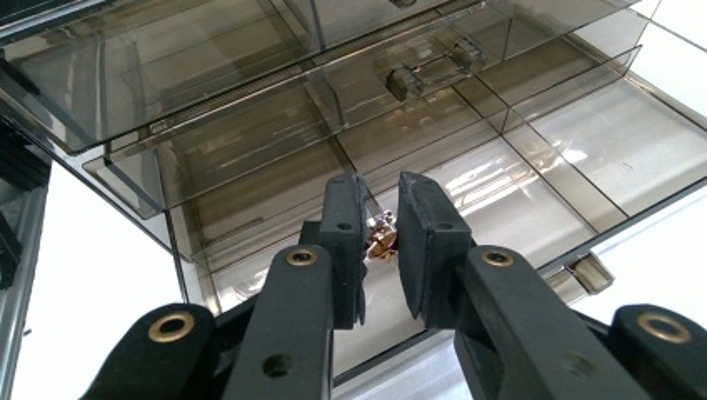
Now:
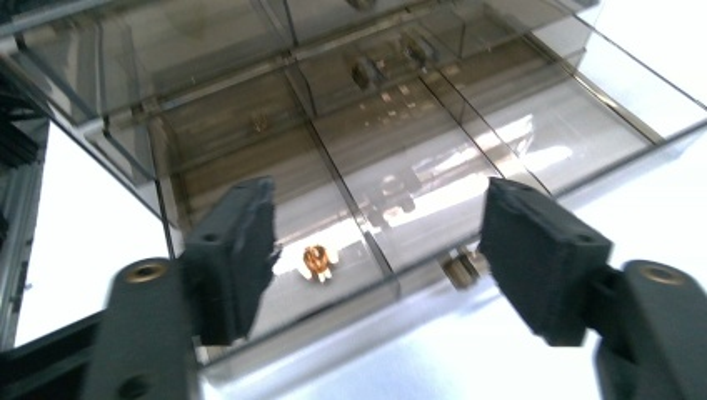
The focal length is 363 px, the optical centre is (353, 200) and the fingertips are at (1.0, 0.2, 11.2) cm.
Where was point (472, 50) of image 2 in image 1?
[514, 52]
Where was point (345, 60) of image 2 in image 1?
[377, 67]
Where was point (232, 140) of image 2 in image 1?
[249, 160]
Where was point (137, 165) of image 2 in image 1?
[144, 195]
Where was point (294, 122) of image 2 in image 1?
[317, 138]
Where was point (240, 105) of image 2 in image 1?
[258, 121]
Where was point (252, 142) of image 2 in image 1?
[271, 162]
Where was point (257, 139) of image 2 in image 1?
[276, 158]
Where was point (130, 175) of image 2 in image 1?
[137, 207]
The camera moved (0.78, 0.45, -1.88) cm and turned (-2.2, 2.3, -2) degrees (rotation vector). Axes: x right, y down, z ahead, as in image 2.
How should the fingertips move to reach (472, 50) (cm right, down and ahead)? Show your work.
In image 1: (514, 52)
Lens distortion: small
Corrected for the turn = (514, 52) rotated by (2.2, -2.3, 2) degrees = (505, 44)
Shift in x = 505 - 472 = 33 px
Pixels from centre = 505 - 353 = 152 px
Depth = (focal length · move right - pixels from centre · move ahead) / shift = (363 · 0.78 - 152 · (-1.88)) / 33 = (283.14 - (-285.76)) / 33 = 568.9 / 33 = 17.2 cm
Right of the camera = (x - centre x) · depth / focal length = (472 - 353) · 17.2 / 363 = 5.6 cm
Down from the camera = (y - centre y) · depth / focal length = (50 - 200) · 17.2 / 363 = -7.1 cm
Offset = (right, down, depth) - fingertips = (5.6, -7.1, 17.2) - (1.0, 0.2, 11.2) = (4.6, -7.3, 6.0) cm
If I closed now, would that point be between the fingertips? no
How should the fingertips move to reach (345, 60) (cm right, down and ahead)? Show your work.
In image 1: (377, 67)
Lens distortion: small
Corrected for the turn = (377, 67) rotated by (2.2, -2.3, 2) degrees = (368, 52)
Shift in x = 368 - 345 = 23 px
Pixels from centre = 368 - 353 = 15 px
Depth = (focal length · move right - pixels from centre · move ahead) / shift = (363 · 0.78 - 15 · (-1.88)) / 23 = (283.14 - (-28.2)) / 23 = 311.34 / 23 = 13.5 cm
Right of the camera = (x - centre x) · depth / focal length = (345 - 353) · 13.5 / 363 = -0.3 cm
Down from the camera = (y - centre y) · depth / focal length = (60 - 200) · 13.5 / 363 = -5.2 cm
Offset = (right, down, depth) - fingertips = (-0.3, -5.2, 13.5) - (1.0, 0.2, 11.2) = (-1.3, -5.4, 2.3) cm
If I closed now, would that point be between the fingertips? no
